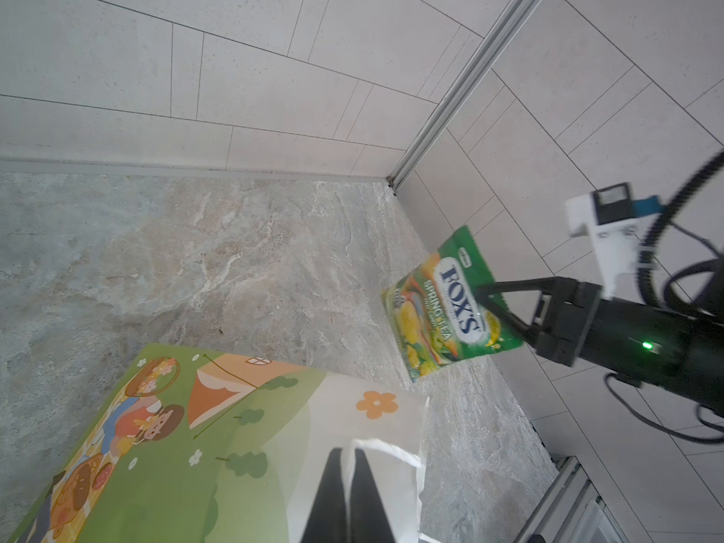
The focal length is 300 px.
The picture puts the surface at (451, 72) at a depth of 63.0cm.
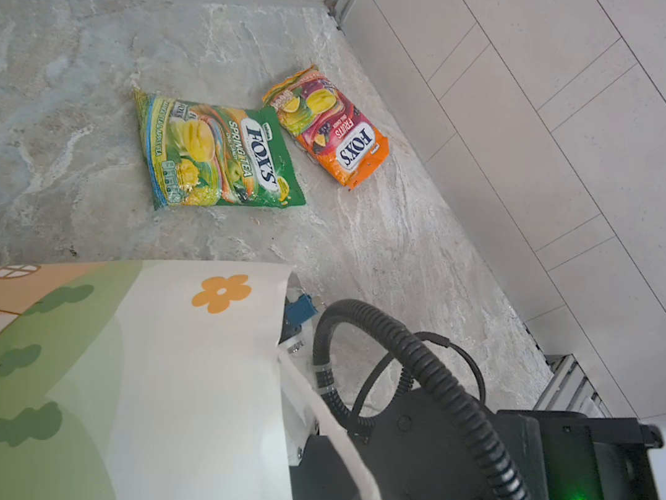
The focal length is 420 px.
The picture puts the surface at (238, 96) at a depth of 55.1cm.
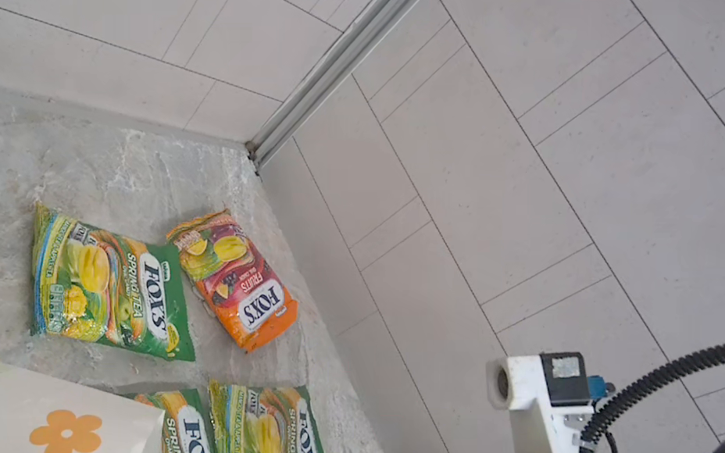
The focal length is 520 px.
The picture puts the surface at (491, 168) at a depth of 69.7cm.
